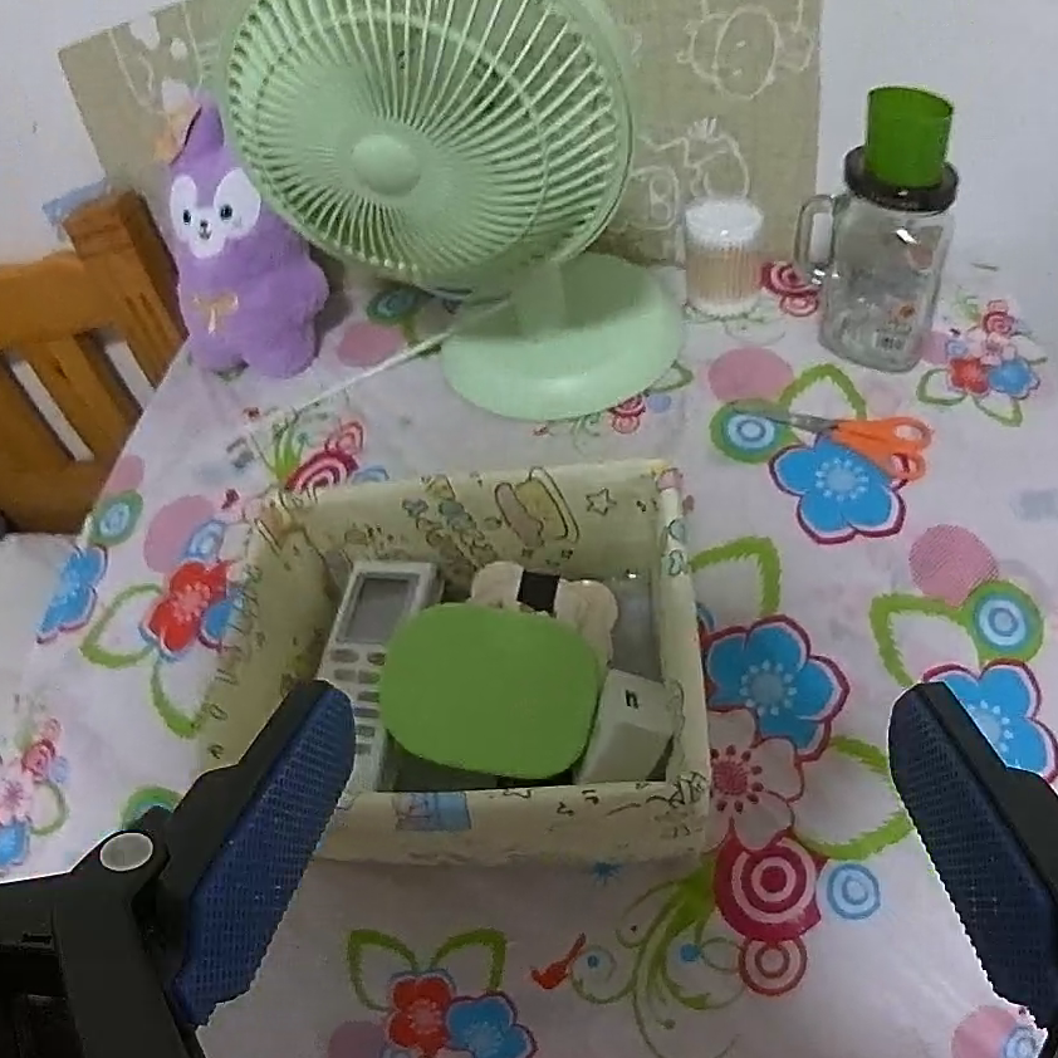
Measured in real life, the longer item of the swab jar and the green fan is the green fan.
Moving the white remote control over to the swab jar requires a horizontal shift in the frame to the right.
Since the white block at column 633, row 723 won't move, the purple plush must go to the right in the image to meet it.
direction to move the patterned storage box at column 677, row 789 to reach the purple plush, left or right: left
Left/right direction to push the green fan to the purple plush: left.
